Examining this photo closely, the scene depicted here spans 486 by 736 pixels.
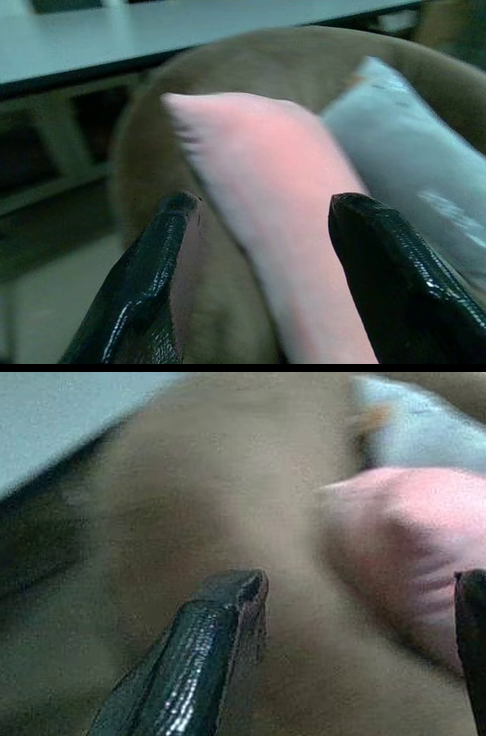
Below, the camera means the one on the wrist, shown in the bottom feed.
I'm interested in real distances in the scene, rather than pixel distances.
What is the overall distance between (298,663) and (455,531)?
118 mm

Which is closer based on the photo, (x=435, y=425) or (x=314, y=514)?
(x=314, y=514)

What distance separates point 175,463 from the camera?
450mm

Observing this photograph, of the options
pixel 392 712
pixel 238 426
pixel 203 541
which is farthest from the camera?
pixel 238 426

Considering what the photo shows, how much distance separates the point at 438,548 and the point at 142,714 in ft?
0.878

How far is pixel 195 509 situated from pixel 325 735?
0.650 ft

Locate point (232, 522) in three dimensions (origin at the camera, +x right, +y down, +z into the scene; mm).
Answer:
(-7, -23, 395)

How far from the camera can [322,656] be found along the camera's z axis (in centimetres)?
29.4

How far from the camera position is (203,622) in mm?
76

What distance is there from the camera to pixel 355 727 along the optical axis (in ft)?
0.865

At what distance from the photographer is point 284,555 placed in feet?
1.231

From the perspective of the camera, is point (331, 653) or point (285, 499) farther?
point (285, 499)

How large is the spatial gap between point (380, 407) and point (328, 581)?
36.5 cm

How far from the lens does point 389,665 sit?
0.294 meters

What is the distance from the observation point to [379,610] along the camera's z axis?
338 millimetres

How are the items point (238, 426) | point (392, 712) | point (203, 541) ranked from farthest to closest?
point (238, 426)
point (203, 541)
point (392, 712)

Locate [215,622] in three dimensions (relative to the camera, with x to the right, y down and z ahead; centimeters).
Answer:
(-0.4, 0.9, 7.6)

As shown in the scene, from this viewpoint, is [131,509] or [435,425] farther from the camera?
[435,425]

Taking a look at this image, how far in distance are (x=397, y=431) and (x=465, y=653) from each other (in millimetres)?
534

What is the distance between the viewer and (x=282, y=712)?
0.899ft

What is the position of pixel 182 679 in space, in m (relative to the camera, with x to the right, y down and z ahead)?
(-0.007, 0.015, 0.066)

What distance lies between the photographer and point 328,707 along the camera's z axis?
27.2 cm

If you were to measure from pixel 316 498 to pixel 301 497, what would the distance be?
0.059 ft
